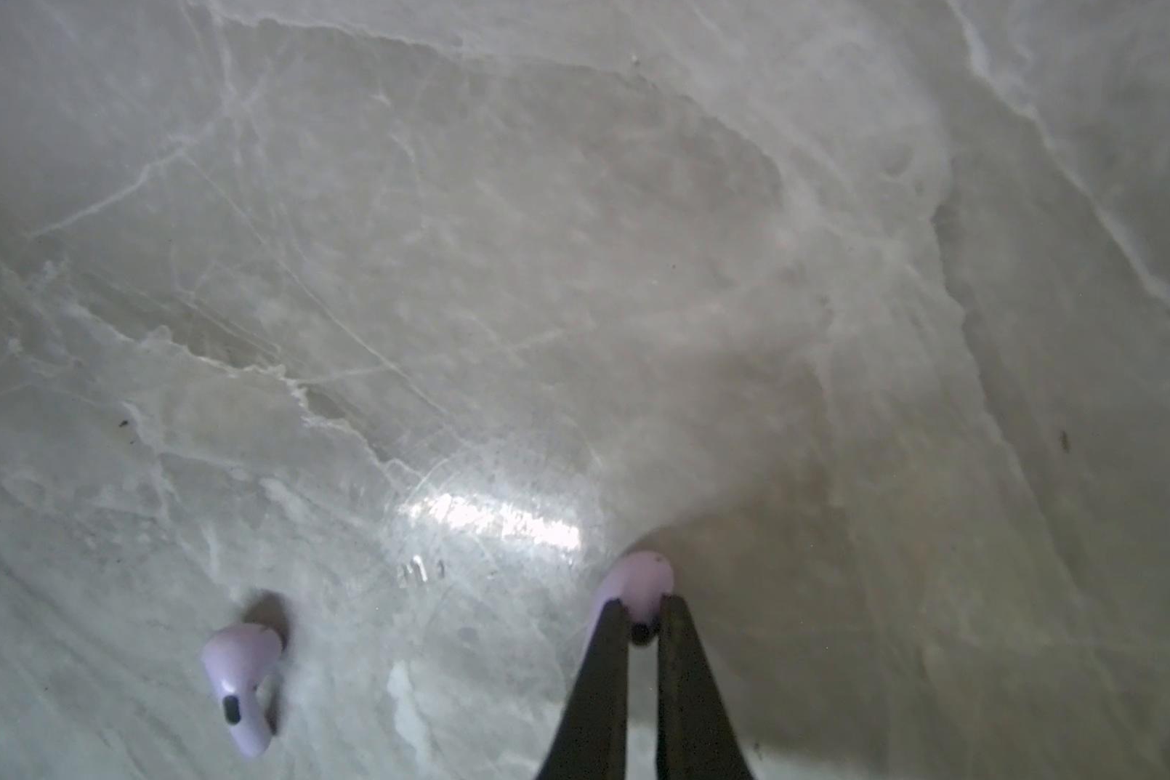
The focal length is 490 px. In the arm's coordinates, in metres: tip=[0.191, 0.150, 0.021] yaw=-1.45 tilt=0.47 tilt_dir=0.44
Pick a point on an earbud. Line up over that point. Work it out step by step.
Earbud: at (240, 653)
Where the gripper would land: (643, 599)
Gap right in the image ≈ -0.093 m
Gap up in the image ≈ -0.017 m
Image right, in the arm's axes = (cos(yaw), sin(yaw)) = (cos(-1.45), sin(-1.45)) = (0.121, -0.993)
Image up, in the arm's axes = (-sin(yaw), cos(yaw)) = (0.993, 0.121)
Move = gap right · image right + gap up · image up = -0.093 · (0.121, -0.993) + (-0.017) · (0.993, 0.121) = (-0.028, 0.090) m
Target = tip + move = (0.191, 0.150) + (-0.028, 0.090) = (0.163, 0.240) m
Length of the move = √((-0.028)² + 0.090²) = 0.094 m
Already lined up (within 0.02 m)? 0.094 ≥ 0.02, so no
